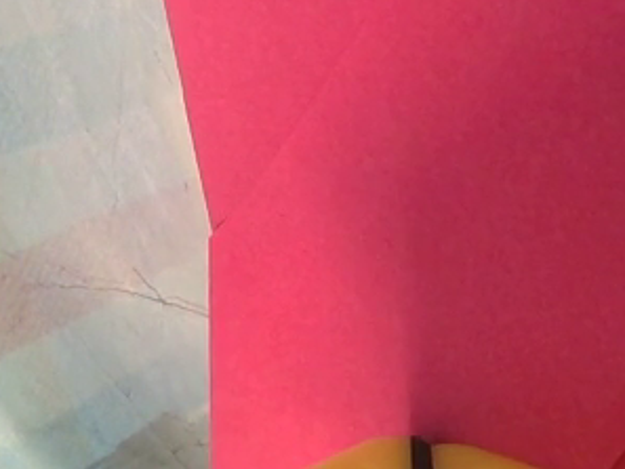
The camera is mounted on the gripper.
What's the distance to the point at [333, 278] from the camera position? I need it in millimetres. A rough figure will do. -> Approx. 90 mm.
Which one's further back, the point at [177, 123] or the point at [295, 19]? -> The point at [177, 123].
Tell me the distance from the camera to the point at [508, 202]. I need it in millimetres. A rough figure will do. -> Approx. 69 mm.
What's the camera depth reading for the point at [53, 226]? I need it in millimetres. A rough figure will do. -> Approx. 157 mm.
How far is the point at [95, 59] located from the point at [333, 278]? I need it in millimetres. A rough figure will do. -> Approx. 50 mm.
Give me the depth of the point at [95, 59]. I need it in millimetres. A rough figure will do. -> Approx. 116 mm.
